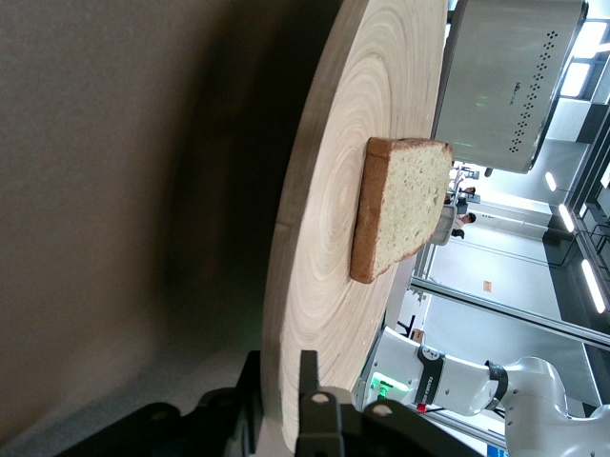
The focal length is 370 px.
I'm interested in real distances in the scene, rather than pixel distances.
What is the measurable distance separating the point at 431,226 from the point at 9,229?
0.922ft

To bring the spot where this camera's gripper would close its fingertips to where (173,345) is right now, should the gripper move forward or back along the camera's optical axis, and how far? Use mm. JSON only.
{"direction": "back", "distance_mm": 26}

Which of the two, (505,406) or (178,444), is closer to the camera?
(178,444)

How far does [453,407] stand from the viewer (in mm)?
755

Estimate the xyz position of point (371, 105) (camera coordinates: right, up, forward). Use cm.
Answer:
(3.3, 6.7, 19.4)

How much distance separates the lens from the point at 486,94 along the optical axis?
0.539 metres

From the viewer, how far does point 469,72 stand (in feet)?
1.754

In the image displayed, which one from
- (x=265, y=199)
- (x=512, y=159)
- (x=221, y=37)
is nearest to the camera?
(x=221, y=37)

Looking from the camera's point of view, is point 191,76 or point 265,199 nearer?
point 191,76

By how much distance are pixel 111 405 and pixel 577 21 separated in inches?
25.13

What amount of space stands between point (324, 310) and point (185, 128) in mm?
141

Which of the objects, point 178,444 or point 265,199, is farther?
point 265,199

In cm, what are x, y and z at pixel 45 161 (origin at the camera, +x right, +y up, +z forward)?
(-5.7, 1.6, 8.0)

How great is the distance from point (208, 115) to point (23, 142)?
0.059 meters

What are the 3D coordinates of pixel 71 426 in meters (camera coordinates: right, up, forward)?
(-0.067, -0.055, 0.104)

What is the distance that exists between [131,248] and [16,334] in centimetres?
3.4

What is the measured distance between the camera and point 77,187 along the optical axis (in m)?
0.088

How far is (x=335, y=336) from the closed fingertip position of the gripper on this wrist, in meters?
0.088

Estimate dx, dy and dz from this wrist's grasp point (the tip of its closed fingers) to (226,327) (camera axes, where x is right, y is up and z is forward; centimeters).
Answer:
(-2.8, 1.7, 0.9)

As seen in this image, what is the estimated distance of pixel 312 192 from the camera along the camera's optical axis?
0.115m

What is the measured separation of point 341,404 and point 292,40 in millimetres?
149

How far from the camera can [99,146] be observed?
91mm

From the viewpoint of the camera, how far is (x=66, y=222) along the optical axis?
8.7 centimetres

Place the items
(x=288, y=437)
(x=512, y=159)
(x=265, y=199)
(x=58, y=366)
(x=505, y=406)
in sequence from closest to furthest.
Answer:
(x=58, y=366) < (x=288, y=437) < (x=265, y=199) < (x=512, y=159) < (x=505, y=406)

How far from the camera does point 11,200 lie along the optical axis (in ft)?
0.248

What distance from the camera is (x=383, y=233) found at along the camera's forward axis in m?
0.236

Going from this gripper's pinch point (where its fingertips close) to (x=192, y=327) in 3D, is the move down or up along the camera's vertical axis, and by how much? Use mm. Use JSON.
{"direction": "up", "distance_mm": 25}
